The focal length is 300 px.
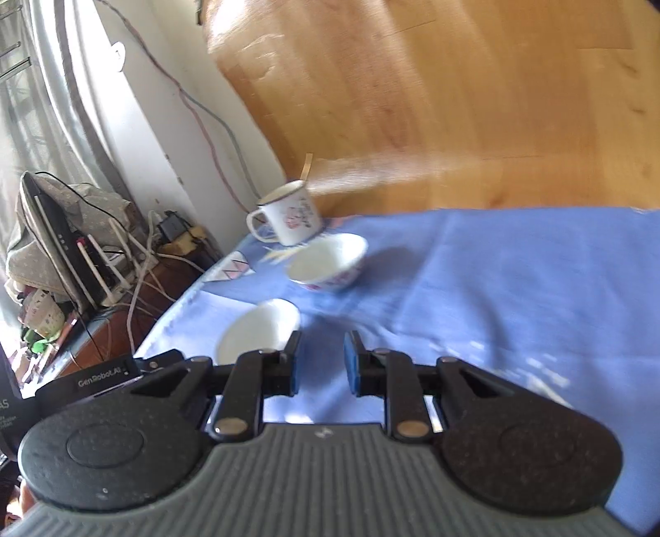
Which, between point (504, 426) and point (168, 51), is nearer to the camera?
point (504, 426)

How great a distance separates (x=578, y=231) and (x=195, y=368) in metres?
0.35

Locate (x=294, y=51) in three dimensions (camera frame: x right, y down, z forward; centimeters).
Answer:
(-4.3, -35.1, 41.7)

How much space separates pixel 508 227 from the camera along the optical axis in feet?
0.99

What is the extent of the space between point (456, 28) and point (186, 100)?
1.884 feet

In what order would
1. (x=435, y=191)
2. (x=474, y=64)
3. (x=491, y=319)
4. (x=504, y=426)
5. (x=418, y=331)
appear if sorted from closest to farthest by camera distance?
(x=504, y=426) < (x=491, y=319) < (x=418, y=331) < (x=474, y=64) < (x=435, y=191)

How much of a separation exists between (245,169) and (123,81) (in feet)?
1.25

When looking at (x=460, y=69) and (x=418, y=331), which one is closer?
(x=418, y=331)

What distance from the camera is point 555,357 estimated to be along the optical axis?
0.16m

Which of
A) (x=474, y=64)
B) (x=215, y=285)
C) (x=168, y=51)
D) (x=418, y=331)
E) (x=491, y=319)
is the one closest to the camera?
(x=491, y=319)

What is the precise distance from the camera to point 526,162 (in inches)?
13.11

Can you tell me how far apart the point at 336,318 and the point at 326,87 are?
37.0 centimetres

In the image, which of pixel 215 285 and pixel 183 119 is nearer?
pixel 215 285

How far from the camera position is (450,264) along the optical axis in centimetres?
29.7

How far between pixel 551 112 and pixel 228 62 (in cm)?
55.3

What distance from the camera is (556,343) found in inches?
6.55

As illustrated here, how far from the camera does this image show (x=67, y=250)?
520mm

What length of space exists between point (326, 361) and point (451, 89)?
37.4 cm

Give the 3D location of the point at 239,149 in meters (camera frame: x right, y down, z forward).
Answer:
(-0.188, -0.267, 0.660)

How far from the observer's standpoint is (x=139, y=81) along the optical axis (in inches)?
19.93

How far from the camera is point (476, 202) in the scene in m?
0.38

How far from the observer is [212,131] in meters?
0.64

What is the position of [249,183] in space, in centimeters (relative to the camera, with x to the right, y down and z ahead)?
(-17.1, -19.6, 71.2)
